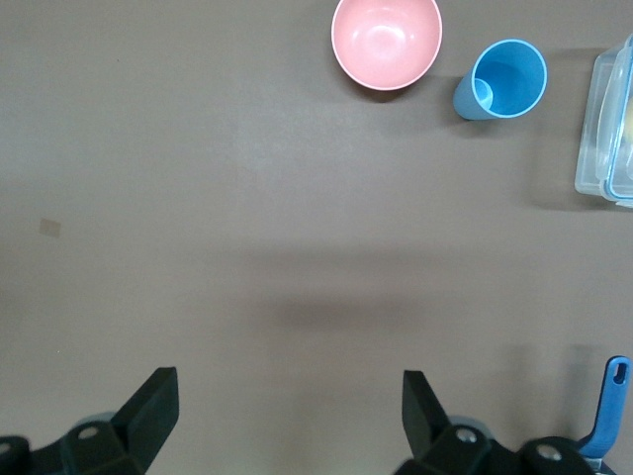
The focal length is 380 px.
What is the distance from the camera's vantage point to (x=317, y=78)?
0.522m

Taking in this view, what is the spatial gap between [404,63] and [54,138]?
0.496 metres

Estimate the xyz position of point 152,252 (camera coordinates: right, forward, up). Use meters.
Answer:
(-0.245, 0.563, -0.020)

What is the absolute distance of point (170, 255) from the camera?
22.15 inches

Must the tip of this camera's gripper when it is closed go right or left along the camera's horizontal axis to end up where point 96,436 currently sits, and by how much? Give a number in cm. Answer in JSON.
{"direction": "left", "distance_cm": 5.1}

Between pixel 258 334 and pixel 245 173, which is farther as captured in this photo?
pixel 258 334

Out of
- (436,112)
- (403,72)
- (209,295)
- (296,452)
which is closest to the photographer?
(403,72)

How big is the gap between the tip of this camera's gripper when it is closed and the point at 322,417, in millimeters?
488

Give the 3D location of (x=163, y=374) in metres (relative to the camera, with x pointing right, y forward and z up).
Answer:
(-0.057, 0.141, -0.050)

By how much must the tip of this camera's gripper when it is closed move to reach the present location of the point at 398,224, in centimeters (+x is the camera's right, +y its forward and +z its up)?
(12.4, 38.7, 8.1)

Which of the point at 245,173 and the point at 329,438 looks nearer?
the point at 245,173

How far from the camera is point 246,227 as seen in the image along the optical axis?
554 mm

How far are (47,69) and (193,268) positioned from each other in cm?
33.9

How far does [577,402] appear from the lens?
58.8 centimetres

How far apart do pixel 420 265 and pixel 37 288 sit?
1.893ft

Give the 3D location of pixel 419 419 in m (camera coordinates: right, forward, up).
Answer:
(0.032, 0.121, -0.057)

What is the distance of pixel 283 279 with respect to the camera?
0.566 metres

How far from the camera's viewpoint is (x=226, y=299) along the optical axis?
1.875ft

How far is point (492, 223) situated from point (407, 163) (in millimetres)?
149

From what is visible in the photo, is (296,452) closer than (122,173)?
No

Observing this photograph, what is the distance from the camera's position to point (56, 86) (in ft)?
1.733

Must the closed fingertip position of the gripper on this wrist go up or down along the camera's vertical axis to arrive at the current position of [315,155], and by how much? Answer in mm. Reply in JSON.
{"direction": "up", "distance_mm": 176}

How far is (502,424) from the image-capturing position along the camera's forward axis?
596mm

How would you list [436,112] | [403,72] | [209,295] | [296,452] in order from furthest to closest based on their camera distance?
1. [296,452]
2. [209,295]
3. [436,112]
4. [403,72]

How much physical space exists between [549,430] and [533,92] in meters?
0.511

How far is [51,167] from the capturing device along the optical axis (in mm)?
546

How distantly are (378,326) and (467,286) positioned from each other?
0.471ft
